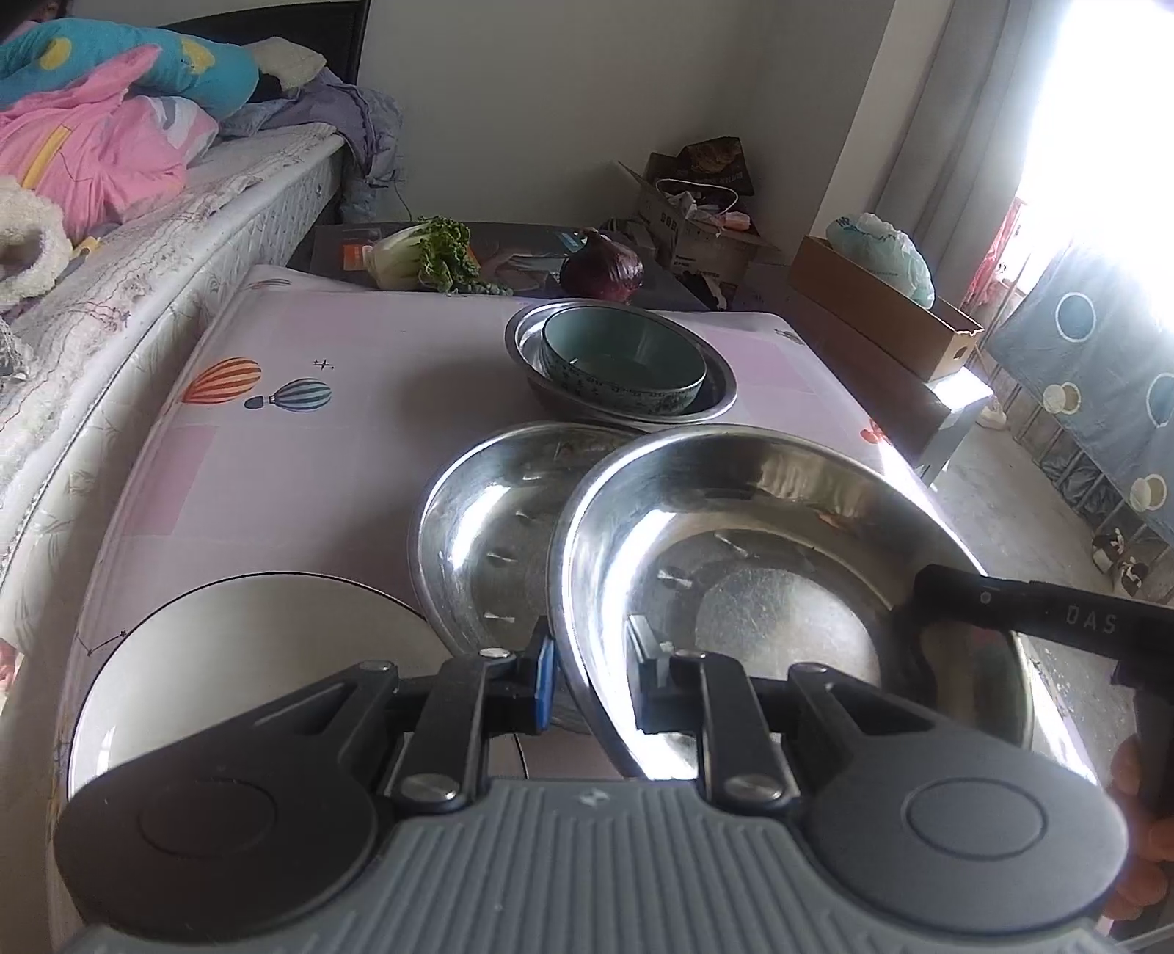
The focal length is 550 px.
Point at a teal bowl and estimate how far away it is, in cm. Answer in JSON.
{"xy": [617, 356], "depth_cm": 39.8}
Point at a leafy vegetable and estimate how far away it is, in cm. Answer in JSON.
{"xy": [430, 253], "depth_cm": 52.1}
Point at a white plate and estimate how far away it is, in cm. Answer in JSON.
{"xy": [234, 643], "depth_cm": 19.1}
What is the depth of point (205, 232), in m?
0.465
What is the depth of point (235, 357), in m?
0.353
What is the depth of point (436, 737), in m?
0.070
